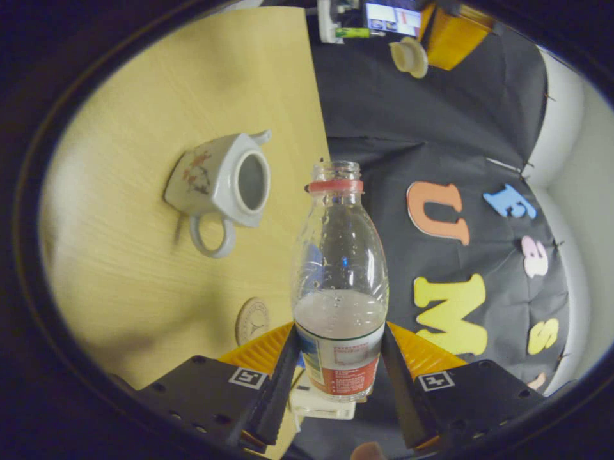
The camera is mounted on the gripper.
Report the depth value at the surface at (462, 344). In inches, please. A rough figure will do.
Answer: 17 inches.
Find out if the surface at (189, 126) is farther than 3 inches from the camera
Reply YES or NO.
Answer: YES.
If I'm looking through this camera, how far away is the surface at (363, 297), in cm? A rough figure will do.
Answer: 10 centimetres.
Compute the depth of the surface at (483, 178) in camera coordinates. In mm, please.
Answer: 854 millimetres.
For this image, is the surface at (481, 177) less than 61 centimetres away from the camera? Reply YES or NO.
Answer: NO.
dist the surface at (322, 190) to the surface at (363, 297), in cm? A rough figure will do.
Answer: 7 centimetres.
